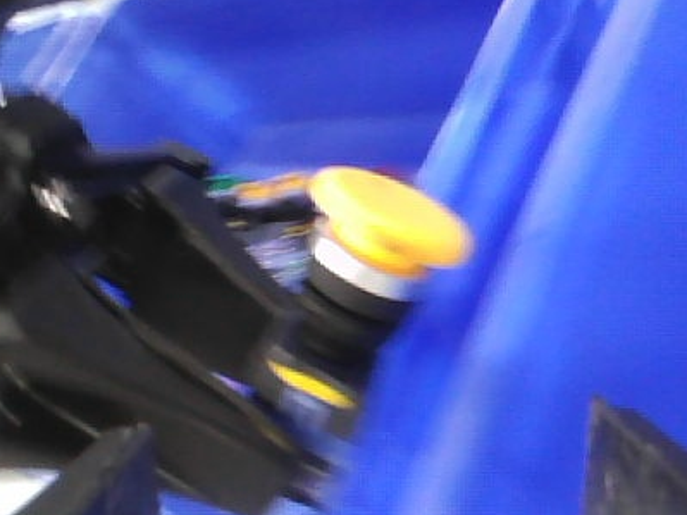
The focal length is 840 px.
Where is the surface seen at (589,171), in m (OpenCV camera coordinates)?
(0.072, -0.025, 0.245)

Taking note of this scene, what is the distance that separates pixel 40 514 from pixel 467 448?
14.6 cm

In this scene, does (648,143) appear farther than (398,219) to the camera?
Yes

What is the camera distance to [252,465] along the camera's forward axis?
179 mm

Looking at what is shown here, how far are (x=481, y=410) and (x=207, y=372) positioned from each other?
0.260 feet

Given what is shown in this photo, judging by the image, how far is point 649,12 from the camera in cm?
26.1

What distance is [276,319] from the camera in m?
0.19

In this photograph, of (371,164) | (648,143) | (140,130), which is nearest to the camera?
(648,143)

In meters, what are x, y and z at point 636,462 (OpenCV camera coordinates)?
(0.034, 0.024, 0.097)

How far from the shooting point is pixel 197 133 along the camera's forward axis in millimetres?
702

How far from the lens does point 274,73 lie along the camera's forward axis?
61.8cm

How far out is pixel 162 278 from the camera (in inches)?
8.11

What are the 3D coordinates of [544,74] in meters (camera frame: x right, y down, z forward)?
(0.075, -0.068, 0.310)

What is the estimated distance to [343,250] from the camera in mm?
173

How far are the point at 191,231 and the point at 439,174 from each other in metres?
0.12

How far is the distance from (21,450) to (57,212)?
53 millimetres

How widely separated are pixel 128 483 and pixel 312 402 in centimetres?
8.2

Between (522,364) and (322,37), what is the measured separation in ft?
1.19

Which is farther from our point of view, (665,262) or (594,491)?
(665,262)

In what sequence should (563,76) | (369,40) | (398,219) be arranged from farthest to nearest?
(369,40), (563,76), (398,219)

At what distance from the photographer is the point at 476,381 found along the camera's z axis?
0.754 ft

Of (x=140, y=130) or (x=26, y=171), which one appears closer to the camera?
(x=26, y=171)

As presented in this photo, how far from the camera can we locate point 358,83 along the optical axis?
1.881 ft
